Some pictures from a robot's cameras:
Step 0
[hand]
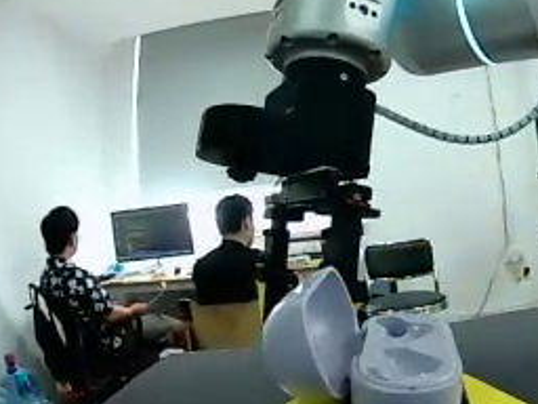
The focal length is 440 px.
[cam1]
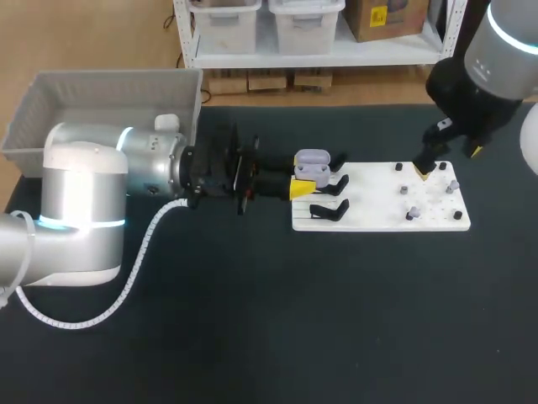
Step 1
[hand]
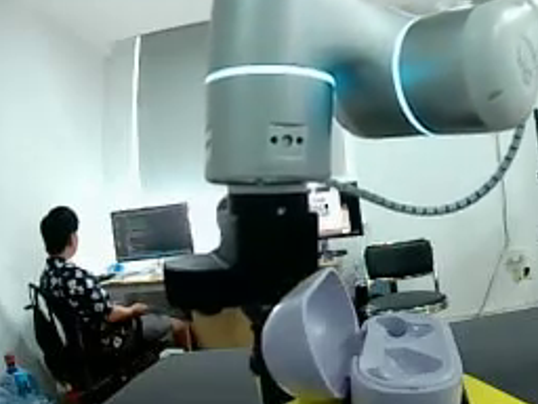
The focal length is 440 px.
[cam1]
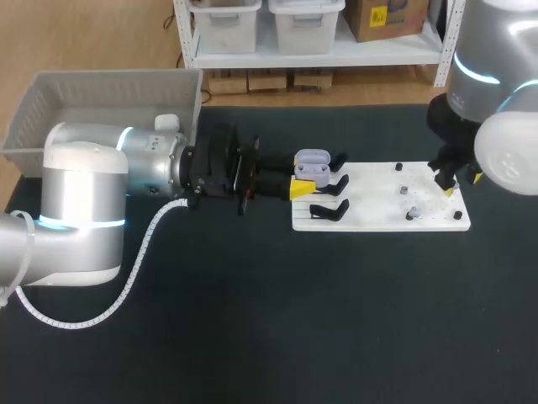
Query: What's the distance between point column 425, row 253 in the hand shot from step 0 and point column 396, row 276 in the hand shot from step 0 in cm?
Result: 17.8 centimeters
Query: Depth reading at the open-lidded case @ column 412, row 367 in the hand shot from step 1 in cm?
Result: 9.5 centimeters
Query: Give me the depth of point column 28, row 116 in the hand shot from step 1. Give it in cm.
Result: 244.2 centimeters
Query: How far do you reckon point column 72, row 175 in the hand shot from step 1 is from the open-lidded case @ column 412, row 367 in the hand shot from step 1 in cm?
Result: 314.0 centimeters
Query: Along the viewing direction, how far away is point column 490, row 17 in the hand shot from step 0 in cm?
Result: 29.3 centimeters
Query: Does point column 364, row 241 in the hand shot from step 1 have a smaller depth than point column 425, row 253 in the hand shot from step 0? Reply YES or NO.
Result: NO
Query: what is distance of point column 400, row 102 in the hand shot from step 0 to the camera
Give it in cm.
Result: 286.7 centimeters
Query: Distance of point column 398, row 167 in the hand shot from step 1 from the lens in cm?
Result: 285.2 centimeters
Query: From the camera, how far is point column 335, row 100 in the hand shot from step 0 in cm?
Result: 28.4 centimeters
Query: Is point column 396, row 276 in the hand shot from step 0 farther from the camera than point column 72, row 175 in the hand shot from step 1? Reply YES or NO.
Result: NO
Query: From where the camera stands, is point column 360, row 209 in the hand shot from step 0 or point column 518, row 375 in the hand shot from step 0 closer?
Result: point column 360, row 209 in the hand shot from step 0
